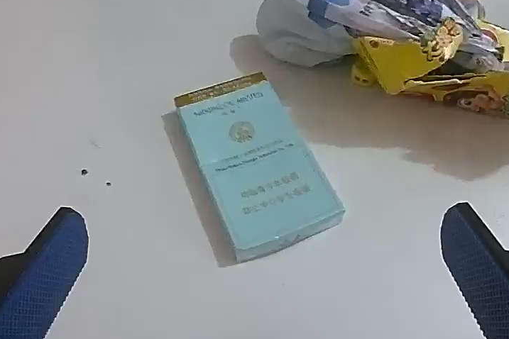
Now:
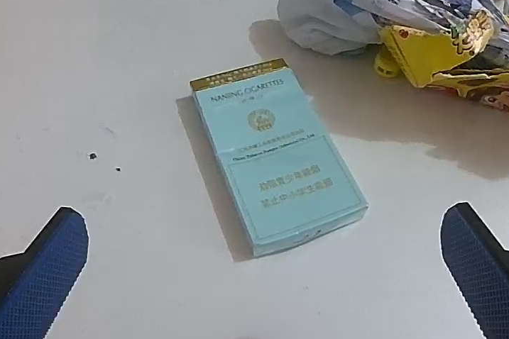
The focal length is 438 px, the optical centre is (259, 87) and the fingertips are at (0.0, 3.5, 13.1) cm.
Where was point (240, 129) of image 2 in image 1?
[221, 141]
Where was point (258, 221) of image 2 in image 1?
[240, 228]
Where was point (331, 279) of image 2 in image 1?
[313, 281]
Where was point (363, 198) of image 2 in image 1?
[340, 202]
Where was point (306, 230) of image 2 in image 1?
[286, 234]
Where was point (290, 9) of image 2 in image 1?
[268, 24]
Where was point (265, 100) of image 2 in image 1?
[245, 113]
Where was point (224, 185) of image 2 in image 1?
[208, 195]
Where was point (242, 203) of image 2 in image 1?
[225, 212]
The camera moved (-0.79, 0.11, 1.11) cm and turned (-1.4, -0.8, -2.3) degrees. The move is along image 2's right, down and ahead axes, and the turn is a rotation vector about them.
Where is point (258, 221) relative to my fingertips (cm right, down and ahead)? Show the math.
Match in image 1: (240, 228)
Lens distortion: small
With the camera's turn undone = (240, 228) rotated by (1.4, 0.8, 2.3) degrees = (241, 215)
Parallax in x = 241 - 258 = -17 px
Pixels from centre = 241 - 259 = -18 px
Depth = (focal length · move right - pixels from centre · move ahead) / parallax = (438 · (-0.79) - (-18) · 1.11) / (-17) = (-346.02 - (-19.98)) / (-17) = -326.04 / (-17) = 19.2 cm
Right of the camera ≈ -0.1 cm
Down from the camera ≈ 6.1 cm
From the fingertips = (right, down, depth) - fingertips = (-0.1, 6.1, 19.2) - (0.0, 3.5, 13.1) = (-0.1, 2.6, 6.1) cm
Would closing now pinch that exact spot? no
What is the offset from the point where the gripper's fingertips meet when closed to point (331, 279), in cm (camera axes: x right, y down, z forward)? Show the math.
Match in image 1: (313, 281)
Lens distortion: too large to triangulate
Depth by eye ≈ 17.5 cm
Right of the camera ≈ 3.1 cm
Down from the camera ≈ 8.3 cm
From the fingertips = (right, down, depth) - fingertips = (3.1, 8.3, 17.5) - (0.0, 3.5, 13.1) = (3.1, 4.8, 4.4) cm
Would closing now pinch that exact spot? no
